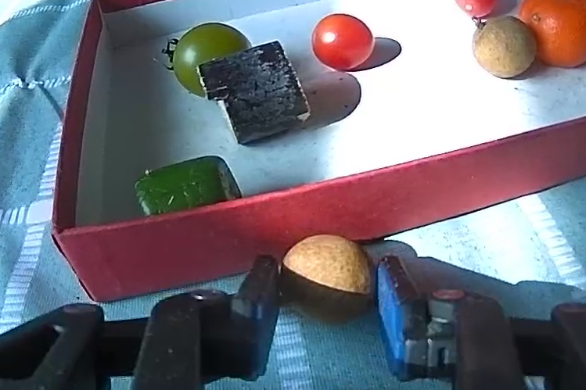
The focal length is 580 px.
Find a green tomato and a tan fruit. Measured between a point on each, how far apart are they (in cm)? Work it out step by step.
Green tomato: at (205, 42), depth ≈ 23.7 cm
Tan fruit: at (505, 49), depth ≈ 24.0 cm
Gap across the image ≈ 12.6 cm
Depth gap = 24.0 − 23.7 = 0.3 cm
Distance = √(gap across the image² + depth gap²) = √(12.6² + 0.3²) = 12.6 cm
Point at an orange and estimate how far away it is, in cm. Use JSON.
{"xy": [566, 18], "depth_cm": 24.5}
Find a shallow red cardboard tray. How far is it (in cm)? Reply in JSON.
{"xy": [122, 254], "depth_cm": 15.8}
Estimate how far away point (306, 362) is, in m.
0.152
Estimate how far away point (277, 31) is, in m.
0.300
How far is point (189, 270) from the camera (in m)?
0.167
